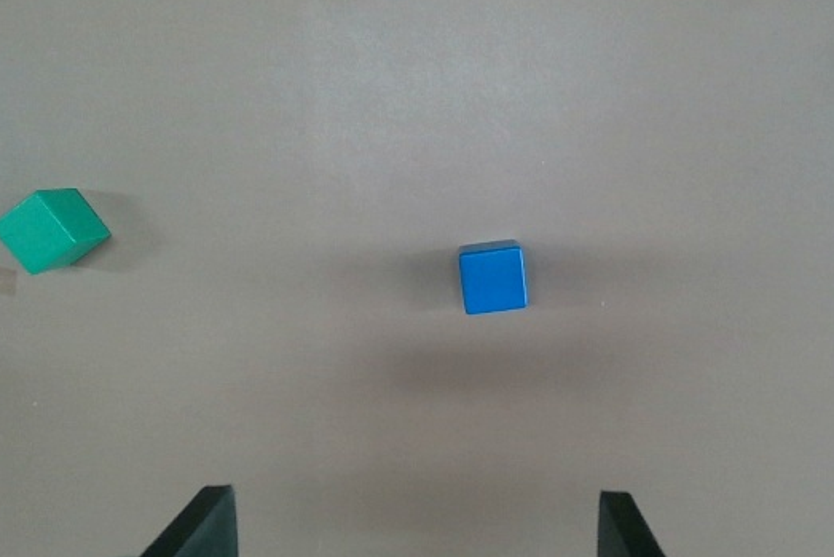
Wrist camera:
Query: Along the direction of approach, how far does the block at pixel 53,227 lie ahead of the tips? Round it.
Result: Approximately 13 in
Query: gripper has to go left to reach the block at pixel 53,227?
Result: Yep
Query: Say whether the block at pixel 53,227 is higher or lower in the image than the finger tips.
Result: Higher
